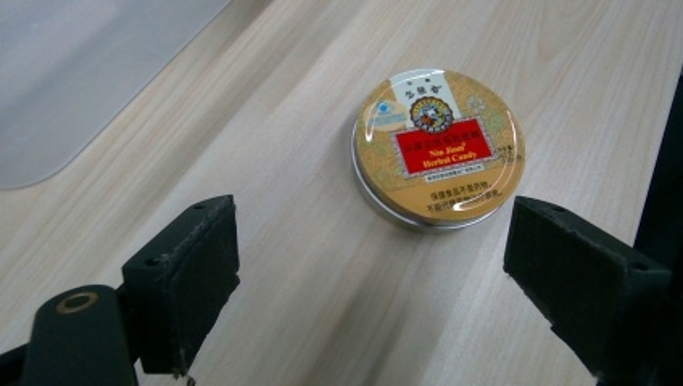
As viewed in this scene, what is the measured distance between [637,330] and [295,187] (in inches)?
4.83

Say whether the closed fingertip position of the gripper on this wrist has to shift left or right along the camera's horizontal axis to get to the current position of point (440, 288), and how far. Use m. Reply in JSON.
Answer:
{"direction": "right", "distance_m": 0.031}

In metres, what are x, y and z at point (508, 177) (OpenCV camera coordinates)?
(0.065, -0.006, 0.137)

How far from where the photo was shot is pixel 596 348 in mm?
68

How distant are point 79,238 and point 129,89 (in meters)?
0.074

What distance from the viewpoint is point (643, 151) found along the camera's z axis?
17.2 cm

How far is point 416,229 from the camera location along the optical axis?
0.147 metres

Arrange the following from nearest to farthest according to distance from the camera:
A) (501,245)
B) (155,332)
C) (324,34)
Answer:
1. (155,332)
2. (501,245)
3. (324,34)

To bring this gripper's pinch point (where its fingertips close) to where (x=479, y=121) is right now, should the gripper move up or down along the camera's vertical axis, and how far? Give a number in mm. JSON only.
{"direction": "up", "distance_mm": 38}

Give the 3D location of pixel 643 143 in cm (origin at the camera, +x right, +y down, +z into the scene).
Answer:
(15.1, -2.5, 17.4)

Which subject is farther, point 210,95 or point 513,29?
point 513,29

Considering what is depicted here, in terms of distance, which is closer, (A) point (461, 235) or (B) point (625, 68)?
(A) point (461, 235)

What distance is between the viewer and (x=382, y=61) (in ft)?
0.602

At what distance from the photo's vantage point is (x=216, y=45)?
7.16 inches

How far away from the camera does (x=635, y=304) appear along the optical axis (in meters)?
0.062

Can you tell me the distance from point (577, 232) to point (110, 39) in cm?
21.7

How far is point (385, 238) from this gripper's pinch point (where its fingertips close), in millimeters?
40

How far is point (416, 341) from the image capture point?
5.42 inches

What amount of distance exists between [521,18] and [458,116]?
4.01 inches

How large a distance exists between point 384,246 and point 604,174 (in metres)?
0.115

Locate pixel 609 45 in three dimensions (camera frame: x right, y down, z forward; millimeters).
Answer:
(151, -83, 195)

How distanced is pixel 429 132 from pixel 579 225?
0.076 meters

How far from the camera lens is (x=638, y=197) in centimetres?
16.4

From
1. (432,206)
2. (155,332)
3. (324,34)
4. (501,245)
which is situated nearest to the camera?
(155,332)

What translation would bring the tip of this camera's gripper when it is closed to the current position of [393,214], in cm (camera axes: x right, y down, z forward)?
(1.1, 0.1, 2.6)

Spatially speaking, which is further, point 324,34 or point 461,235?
point 324,34

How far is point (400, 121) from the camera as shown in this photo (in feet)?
0.472
